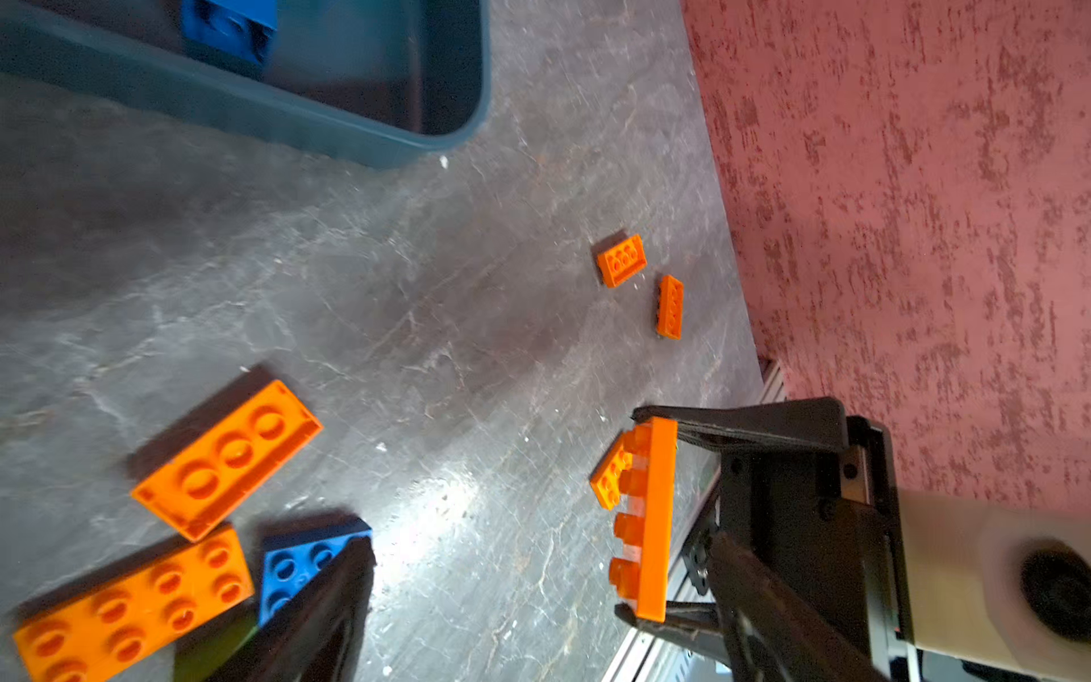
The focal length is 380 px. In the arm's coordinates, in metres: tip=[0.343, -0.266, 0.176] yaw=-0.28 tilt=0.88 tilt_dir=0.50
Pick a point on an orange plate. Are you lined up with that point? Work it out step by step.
Orange plate: pixel (202, 484)
Going straight down, the gripper lands at: (347, 460)
Offset right in the picture ≈ -0.062 m
Offset up in the picture ≈ 0.000 m
Picture right, in the arm's axes = (cos(yaw), sin(yaw)) = (cos(-0.28), sin(-0.28)) = (0.961, -0.276)
Picture up, in the arm's axes = (-sin(yaw), cos(yaw)) = (0.276, 0.961)
Move = offset right × picture right + offset up × picture up = -0.062 × (0.961, -0.276) + 0.000 × (0.276, 0.961) = (-0.060, 0.017) m
New position = tip + move = (0.343, -0.266) + (-0.060, 0.017) = (0.283, -0.249) m
Length of the move = √((-0.060)² + 0.017²) = 0.062 m
Lined up (within 0.02 m)? 0.062 ≥ 0.02, so no
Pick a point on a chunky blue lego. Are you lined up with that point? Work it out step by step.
Chunky blue lego: pixel (233, 26)
Going straight down, the gripper lands at: (347, 460)
Offset right in the picture ≈ -0.064 m
Offset up in the picture ≈ 0.194 m
Picture right, in the arm's axes = (cos(yaw), sin(yaw)) = (cos(-0.28), sin(-0.28)) = (0.961, -0.276)
Picture up, in the arm's axes = (-sin(yaw), cos(yaw)) = (0.276, 0.961)
Move = offset right × picture right + offset up × picture up = -0.064 × (0.961, -0.276) + 0.194 × (0.276, 0.961) = (-0.008, 0.204) m
New position = tip + move = (0.343, -0.266) + (-0.008, 0.204) = (0.335, -0.062) m
Length of the move = √((-0.008)² + 0.204²) = 0.204 m
Lined up (within 0.02 m)? 0.204 ≥ 0.02, so no
